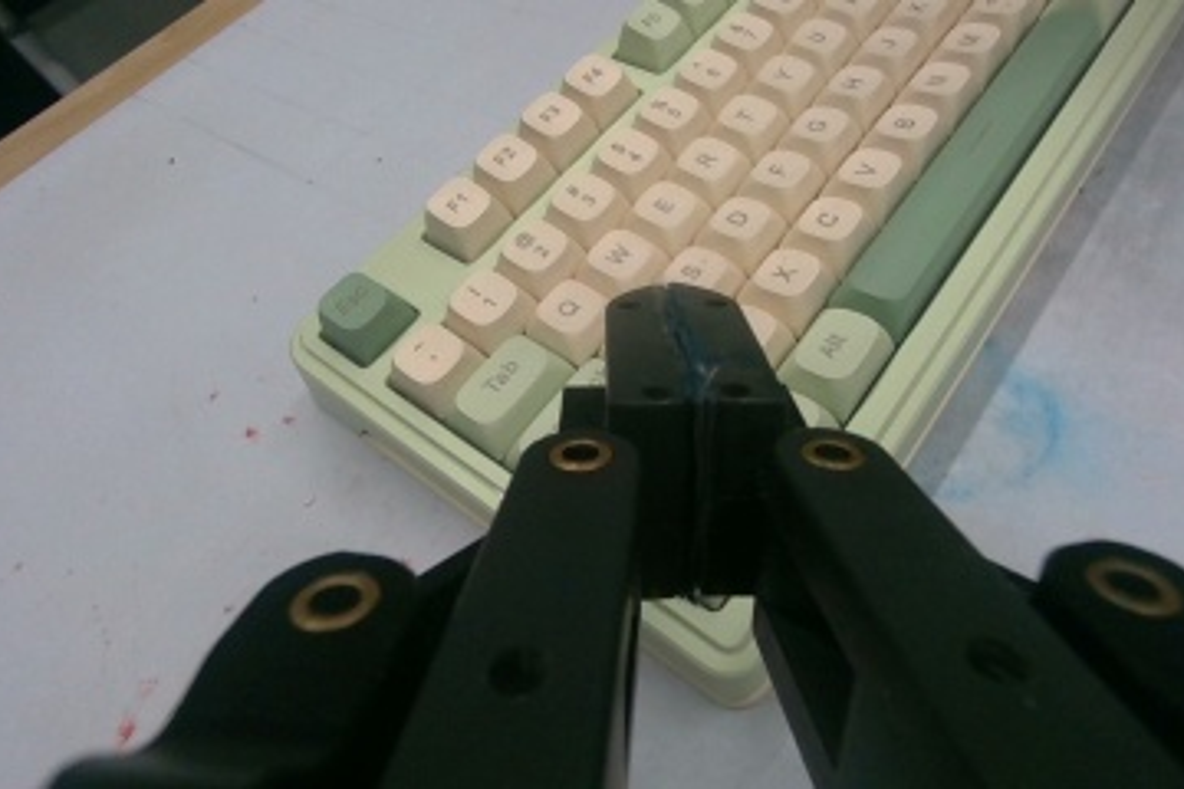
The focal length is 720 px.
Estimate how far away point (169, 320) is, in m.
0.25
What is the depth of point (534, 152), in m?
0.19
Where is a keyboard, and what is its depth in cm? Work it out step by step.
Position in the image: (820, 156)
Endpoints: (315, 297), (1074, 188)
Size in the image = √((1074 − 315)² + (297 − 188)²) = 767 px
Physical size ≈ 18.9 cm
Depth = focal length × physical size / size in the image = 720 × 18.9 / 767 = 17.7 cm
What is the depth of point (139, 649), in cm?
17.7
